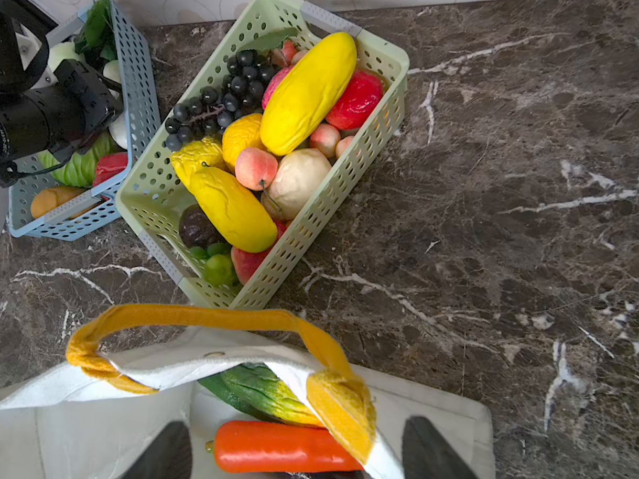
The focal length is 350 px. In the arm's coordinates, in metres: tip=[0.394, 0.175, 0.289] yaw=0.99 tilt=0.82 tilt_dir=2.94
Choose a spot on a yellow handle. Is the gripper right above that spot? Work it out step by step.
Yellow handle: at (337, 391)
Where the gripper would land: (347, 403)
Offset right in the picture ≈ -0.004 m
Offset up in the picture ≈ 0.004 m
Picture right, in the arm's axes = (cos(yaw), sin(yaw)) = (cos(0.99), sin(0.99)) = (0.549, 0.836)
Picture up, in the arm's axes = (-sin(yaw), cos(yaw)) = (-0.836, 0.549)
Move = offset right × picture right + offset up × picture up = -0.004 × (0.549, 0.836) + 0.004 × (-0.836, 0.549) = (-0.006, -0.001) m
Target = tip + move = (0.394, 0.175) + (-0.006, -0.001) = (0.388, 0.174) m
Length of the move = √((-0.006)² + (-0.001)²) = 0.006 m
Lined up (within 0.02 m)? 0.006 < 0.02, so yes
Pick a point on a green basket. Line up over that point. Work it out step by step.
Green basket: at (152, 197)
Where the gripper would land: (347, 403)
Offset right in the picture ≈ -0.283 m
Offset up in the picture ≈ 0.192 m
Picture right, in the arm's axes = (cos(yaw), sin(yaw)) = (cos(0.99), sin(0.99)) = (0.549, 0.836)
Picture up, in the arm's axes = (-sin(yaw), cos(yaw)) = (-0.836, 0.549)
Move = offset right × picture right + offset up × picture up = -0.283 × (0.549, 0.836) + 0.192 × (-0.836, 0.549) = (-0.316, -0.131) m
Target = tip + move = (0.394, 0.175) + (-0.316, -0.131) = (0.078, 0.044) m
Length of the move = √((-0.316)² + (-0.131)²) = 0.342 m
Lined up to begin with (within 0.02 m)? 0.342 ≥ 0.02, so no
